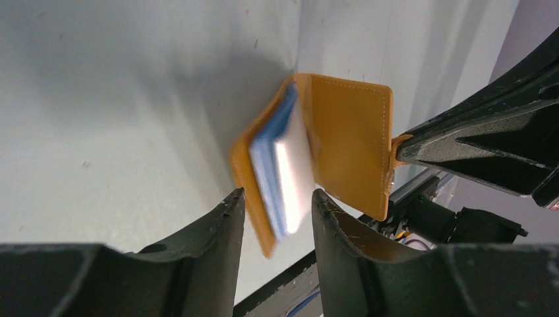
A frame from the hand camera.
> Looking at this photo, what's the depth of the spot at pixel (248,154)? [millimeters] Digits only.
162
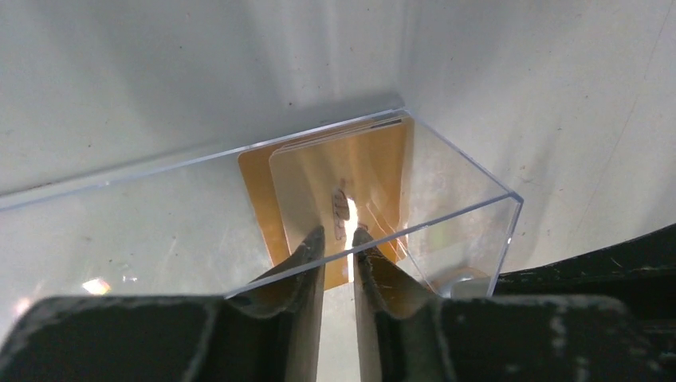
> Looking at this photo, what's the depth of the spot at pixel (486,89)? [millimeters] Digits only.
147
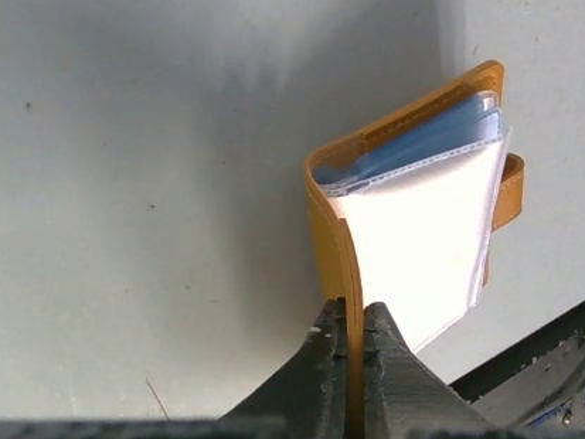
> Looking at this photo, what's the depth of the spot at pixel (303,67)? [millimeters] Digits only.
164
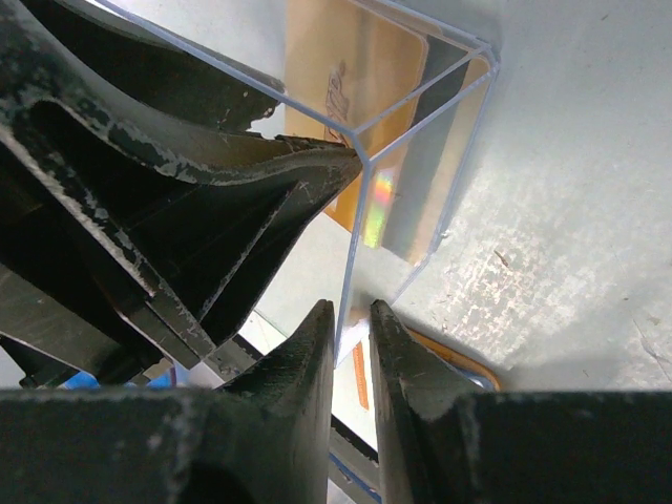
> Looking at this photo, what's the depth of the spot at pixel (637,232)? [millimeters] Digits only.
121
